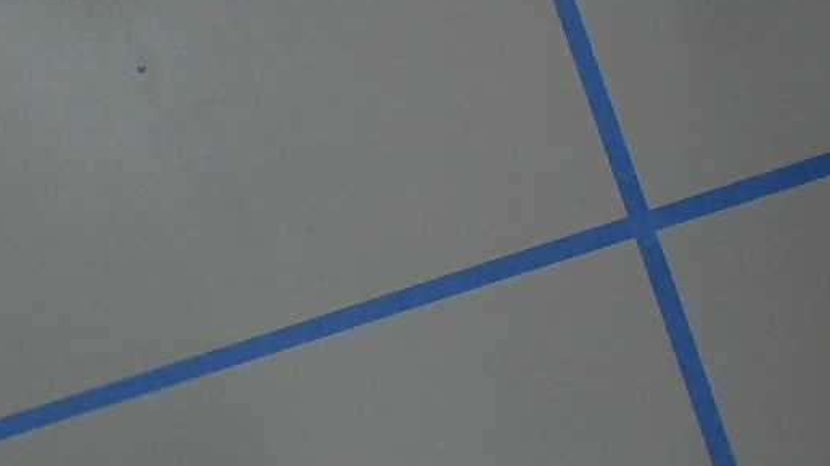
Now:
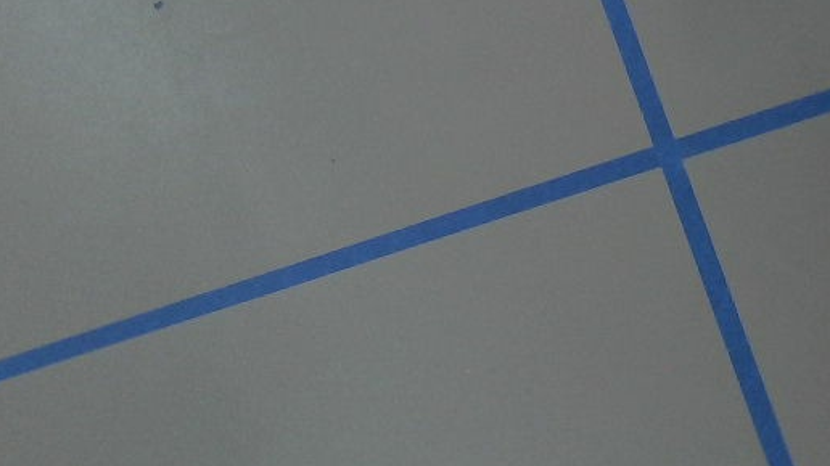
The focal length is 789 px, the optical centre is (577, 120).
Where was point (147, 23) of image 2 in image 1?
[130, 87]
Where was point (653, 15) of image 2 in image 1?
[629, 84]
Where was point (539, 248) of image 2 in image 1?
[514, 318]
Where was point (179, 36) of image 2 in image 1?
[162, 100]
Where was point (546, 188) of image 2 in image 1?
[521, 258]
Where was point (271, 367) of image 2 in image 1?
[249, 433]
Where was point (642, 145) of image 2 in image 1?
[616, 215]
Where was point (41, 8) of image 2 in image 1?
[27, 72]
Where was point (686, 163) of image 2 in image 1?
[660, 234]
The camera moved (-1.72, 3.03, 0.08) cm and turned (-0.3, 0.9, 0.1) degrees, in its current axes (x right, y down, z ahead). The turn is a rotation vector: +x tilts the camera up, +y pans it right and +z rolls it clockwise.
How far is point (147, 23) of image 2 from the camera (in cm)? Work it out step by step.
In image 1: (130, 87)
Lens distortion: small
With the camera's turn undone = (130, 87) rotated by (0.3, -0.9, -0.1) degrees = (113, 83)
Parallax in y = 83 - 23 = 60 px
Pixels from centre = 83 - 120 = -37 px
Depth = (focal length × move down - pixels from centre × move ahead) / parallax = (789 × 3.03 - (-37) × 0.08) / 60 = (2390.67 - (-2.96)) / 60 = 2393.63 / 60 = 39.9 cm
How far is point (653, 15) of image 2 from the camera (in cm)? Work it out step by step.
In image 1: (629, 84)
Lens distortion: small
With the camera's turn undone = (629, 84) rotated by (0.3, -0.9, -0.1) degrees = (617, 80)
Parallax in y = 80 - 15 = 65 px
Pixels from centre = 80 - 120 = -40 px
Depth = (focal length × move down - pixels from centre × move ahead) / parallax = (789 × 3.03 - (-40) × 0.08) / 65 = (2390.67 - (-3.2)) / 65 = 2393.87 / 65 = 36.8 cm
